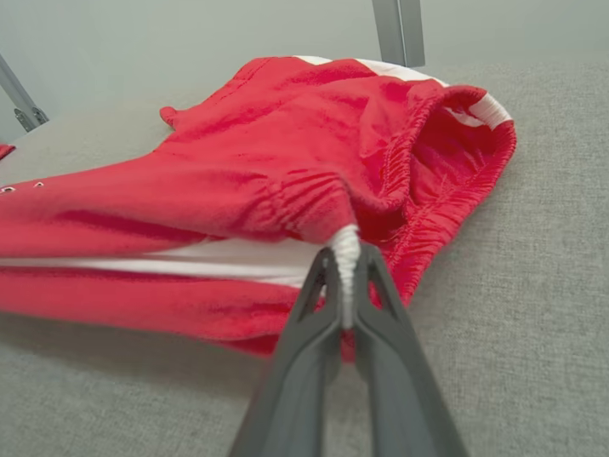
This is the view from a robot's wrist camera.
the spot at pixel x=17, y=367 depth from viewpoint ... 0.23 m
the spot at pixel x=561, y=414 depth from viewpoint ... 0.13 m
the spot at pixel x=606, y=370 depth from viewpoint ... 0.14 m
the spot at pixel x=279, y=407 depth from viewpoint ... 0.06 m
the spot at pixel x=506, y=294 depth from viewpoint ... 0.17 m
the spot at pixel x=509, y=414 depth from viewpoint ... 0.14 m
